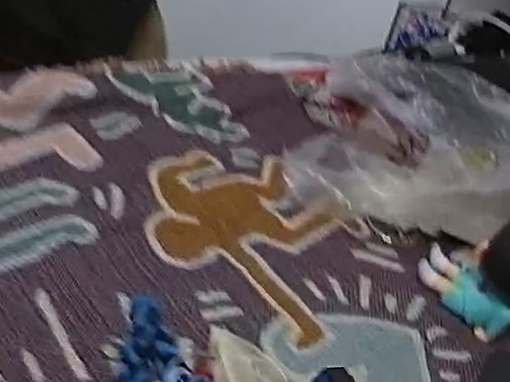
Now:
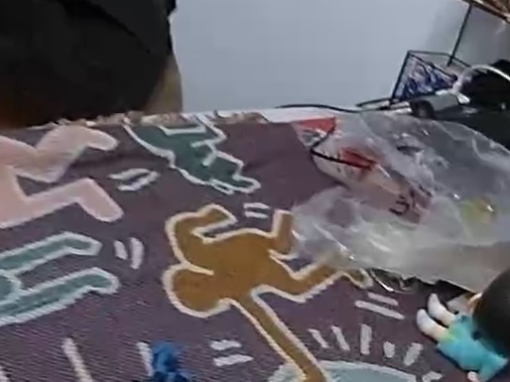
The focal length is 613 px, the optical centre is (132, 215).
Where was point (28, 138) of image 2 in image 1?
[1, 84]
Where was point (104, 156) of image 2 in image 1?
[83, 102]
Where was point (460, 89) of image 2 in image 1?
[456, 40]
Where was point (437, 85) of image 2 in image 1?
[430, 37]
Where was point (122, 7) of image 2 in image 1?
out of view
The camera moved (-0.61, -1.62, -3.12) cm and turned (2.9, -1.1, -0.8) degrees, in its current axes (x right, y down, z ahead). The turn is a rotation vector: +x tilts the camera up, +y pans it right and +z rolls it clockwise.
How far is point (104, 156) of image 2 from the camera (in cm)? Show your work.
Match in image 1: (83, 102)
Lens distortion: small
Corrected for the turn = (83, 102) rotated by (-2.9, 1.1, 0.8) degrees = (97, 133)
Parallax in y = 133 - 156 = -23 px
Pixels from centre = 133 - 215 = -82 px
Depth = (focal length · move down - pixels from centre · move ahead) / parallax = (613 · (-1.62) - (-82) · (-3.12)) / (-23) = (-993.06 - 255.84) / (-23) = -1248.9 / (-23) = 54.3 cm
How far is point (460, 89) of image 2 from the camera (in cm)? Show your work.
Match in image 1: (456, 40)
Lens distortion: too large to triangulate
Depth by eye ≈ 67.7 cm
